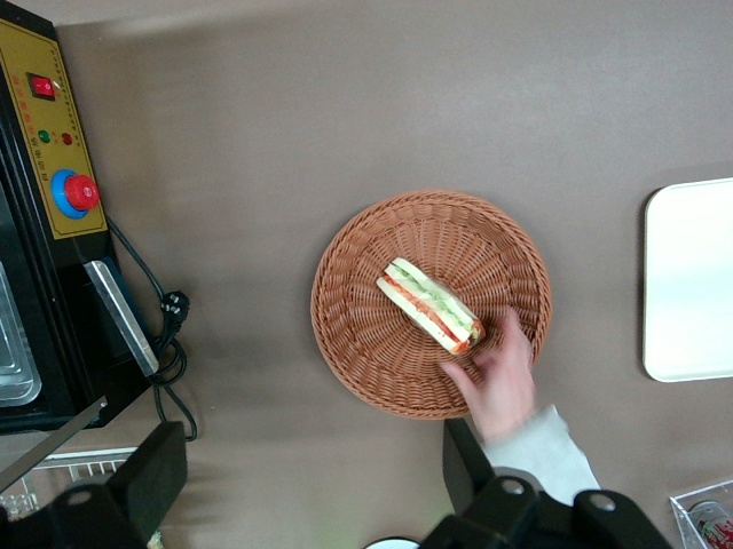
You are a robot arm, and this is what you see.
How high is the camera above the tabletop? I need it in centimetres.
The camera is 58.3 centimetres above the tabletop.
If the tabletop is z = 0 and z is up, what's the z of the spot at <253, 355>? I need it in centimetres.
Relative to the tabletop, the height of the spot at <253, 355> is 0.0 centimetres.
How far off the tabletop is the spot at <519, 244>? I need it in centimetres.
The spot at <519, 244> is 5.5 centimetres above the tabletop.
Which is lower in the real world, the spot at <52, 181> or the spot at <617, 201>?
Of the spot at <52, 181> and the spot at <617, 201>, the spot at <617, 201> is lower.
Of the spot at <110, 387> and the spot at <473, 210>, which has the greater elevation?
The one that's higher is the spot at <110, 387>.
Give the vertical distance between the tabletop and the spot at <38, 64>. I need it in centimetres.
The spot at <38, 64> is 6.5 centimetres above the tabletop.
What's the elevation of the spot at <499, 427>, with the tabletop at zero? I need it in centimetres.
The spot at <499, 427> is 14.5 centimetres above the tabletop.
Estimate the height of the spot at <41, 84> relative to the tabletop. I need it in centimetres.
Measured up from the tabletop, the spot at <41, 84> is at 7.0 centimetres.
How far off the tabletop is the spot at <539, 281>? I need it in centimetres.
Relative to the tabletop, the height of the spot at <539, 281> is 5.7 centimetres.
